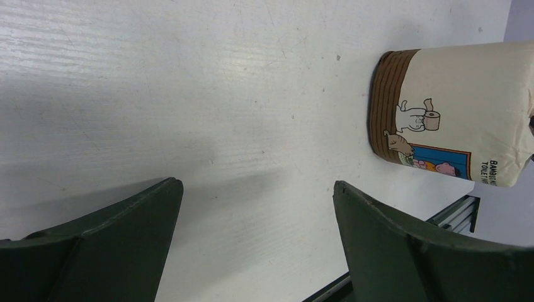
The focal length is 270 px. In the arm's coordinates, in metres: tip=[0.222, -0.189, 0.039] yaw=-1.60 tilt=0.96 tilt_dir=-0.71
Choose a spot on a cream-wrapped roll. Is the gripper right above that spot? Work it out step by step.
Cream-wrapped roll: pixel (451, 110)
Where the gripper would land: (224, 173)
Gap right in the picture ≈ 0.163 m
Gap up in the picture ≈ 0.039 m
Picture right, in the arm's axes = (cos(yaw), sin(yaw)) = (cos(-1.60), sin(-1.60)) = (-0.029, -1.000)
Picture up, in the arm's axes = (-sin(yaw), cos(yaw)) = (1.000, -0.029)
Move = gap right × picture right + gap up × picture up = 0.163 × (-0.029, -1.000) + 0.039 × (1.000, -0.029) = (0.034, -0.164) m
Target = tip + move = (0.222, -0.189) + (0.034, -0.164) = (0.256, -0.353) m
Distance to move = √(0.034² + (-0.164)²) = 0.167 m
Lined up (within 0.02 m)? 0.167 ≥ 0.02, so no
